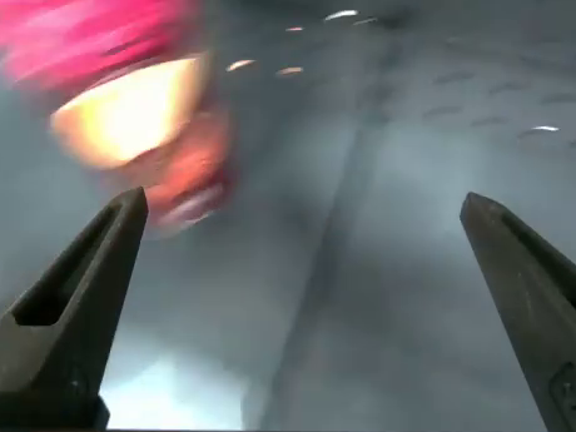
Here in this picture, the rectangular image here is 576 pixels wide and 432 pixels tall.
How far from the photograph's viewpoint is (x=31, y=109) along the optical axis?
0.292 metres

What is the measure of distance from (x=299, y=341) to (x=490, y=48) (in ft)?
0.545

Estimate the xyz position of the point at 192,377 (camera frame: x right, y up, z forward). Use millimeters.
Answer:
(-46, -78, 197)

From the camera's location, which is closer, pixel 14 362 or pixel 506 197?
pixel 14 362

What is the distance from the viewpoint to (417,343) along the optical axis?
0.202m

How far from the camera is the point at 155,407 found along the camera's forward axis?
0.627ft

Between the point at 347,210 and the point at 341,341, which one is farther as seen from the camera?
the point at 347,210

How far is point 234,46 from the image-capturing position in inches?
9.57

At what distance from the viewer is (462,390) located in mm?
190

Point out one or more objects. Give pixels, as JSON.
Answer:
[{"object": "blurred can", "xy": [124, 109]}]

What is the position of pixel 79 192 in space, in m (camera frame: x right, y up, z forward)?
(-0.129, 0.015, 0.249)

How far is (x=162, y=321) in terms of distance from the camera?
0.211m

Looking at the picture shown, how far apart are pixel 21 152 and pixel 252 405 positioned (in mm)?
225

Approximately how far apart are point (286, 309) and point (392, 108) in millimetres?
132

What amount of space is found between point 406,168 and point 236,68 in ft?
0.404

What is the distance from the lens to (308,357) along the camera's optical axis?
200 millimetres

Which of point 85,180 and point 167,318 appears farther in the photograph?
point 85,180

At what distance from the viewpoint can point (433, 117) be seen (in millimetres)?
237
